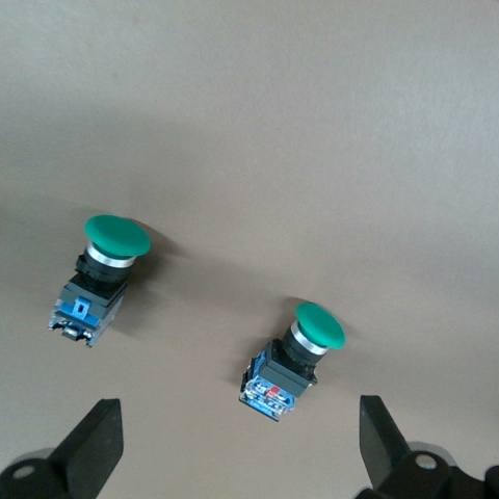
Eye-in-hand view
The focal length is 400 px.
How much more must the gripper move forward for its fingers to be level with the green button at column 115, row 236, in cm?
7.7 cm
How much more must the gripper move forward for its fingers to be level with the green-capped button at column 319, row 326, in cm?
9.3 cm
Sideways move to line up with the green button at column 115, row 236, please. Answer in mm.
left: 79 mm
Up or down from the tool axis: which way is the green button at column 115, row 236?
up
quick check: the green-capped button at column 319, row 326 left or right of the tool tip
right
